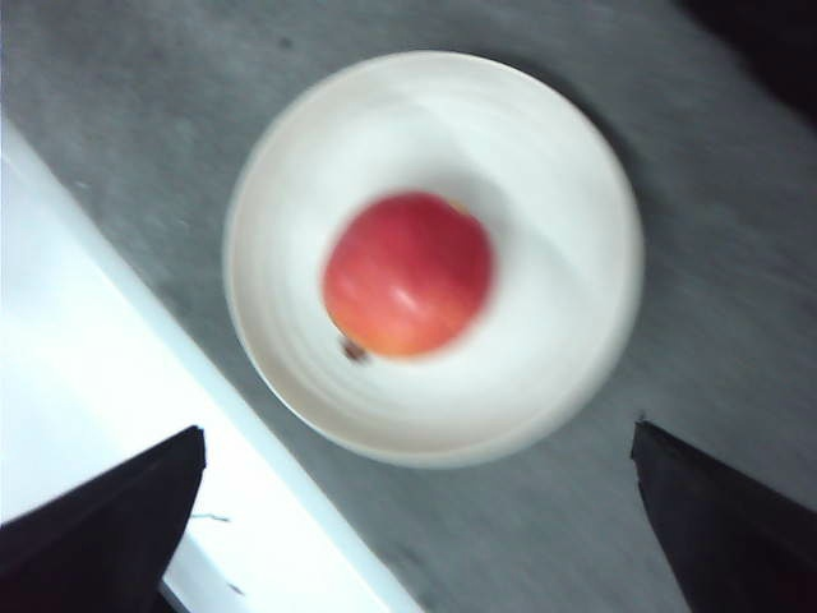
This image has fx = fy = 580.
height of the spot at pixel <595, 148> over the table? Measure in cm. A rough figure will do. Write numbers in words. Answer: two centimetres
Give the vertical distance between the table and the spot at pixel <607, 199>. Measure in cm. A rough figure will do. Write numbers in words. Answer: two centimetres
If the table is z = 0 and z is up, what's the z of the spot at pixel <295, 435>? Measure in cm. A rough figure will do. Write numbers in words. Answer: zero centimetres
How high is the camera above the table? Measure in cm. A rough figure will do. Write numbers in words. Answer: thirty centimetres
